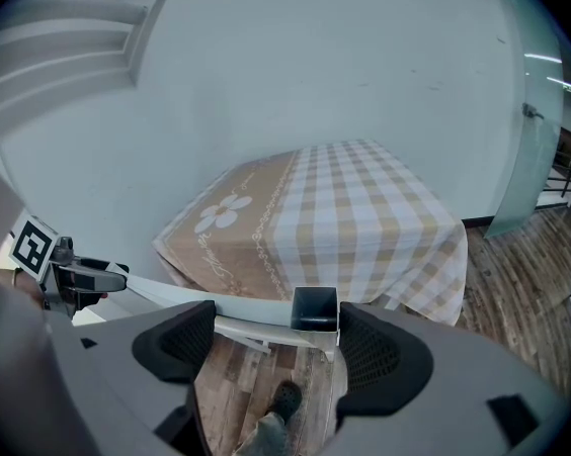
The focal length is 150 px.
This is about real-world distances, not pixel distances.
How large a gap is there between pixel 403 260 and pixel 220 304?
1.013 feet

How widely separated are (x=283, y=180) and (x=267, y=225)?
0.677ft

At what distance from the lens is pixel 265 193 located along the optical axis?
41.3 cm

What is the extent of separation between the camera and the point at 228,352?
2.393 ft

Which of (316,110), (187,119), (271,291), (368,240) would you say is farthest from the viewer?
(187,119)

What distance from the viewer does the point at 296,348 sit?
695 millimetres

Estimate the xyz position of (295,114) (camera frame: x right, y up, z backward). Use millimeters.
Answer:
(52, 559, -656)

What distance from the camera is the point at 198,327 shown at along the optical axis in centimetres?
6.5

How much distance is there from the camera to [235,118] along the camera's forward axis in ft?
2.297

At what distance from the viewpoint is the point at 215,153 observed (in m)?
0.840

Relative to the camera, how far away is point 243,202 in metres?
0.408

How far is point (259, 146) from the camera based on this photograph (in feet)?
2.566

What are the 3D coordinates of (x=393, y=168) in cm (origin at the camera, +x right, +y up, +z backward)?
(29.0, 15.9, -35.2)

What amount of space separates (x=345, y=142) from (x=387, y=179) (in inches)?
16.27

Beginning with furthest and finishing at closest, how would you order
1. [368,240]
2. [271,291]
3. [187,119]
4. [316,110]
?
[187,119], [316,110], [271,291], [368,240]

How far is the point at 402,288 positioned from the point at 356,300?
13.1cm

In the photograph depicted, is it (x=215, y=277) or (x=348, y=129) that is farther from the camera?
(x=348, y=129)

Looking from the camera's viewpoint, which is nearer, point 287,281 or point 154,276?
point 287,281

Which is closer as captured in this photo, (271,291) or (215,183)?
(271,291)

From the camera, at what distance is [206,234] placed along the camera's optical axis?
341 mm

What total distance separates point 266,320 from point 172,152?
1.254 m

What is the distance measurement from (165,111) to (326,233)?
120.4 cm

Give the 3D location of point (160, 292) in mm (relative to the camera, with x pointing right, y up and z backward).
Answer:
(-117, -62, -113)
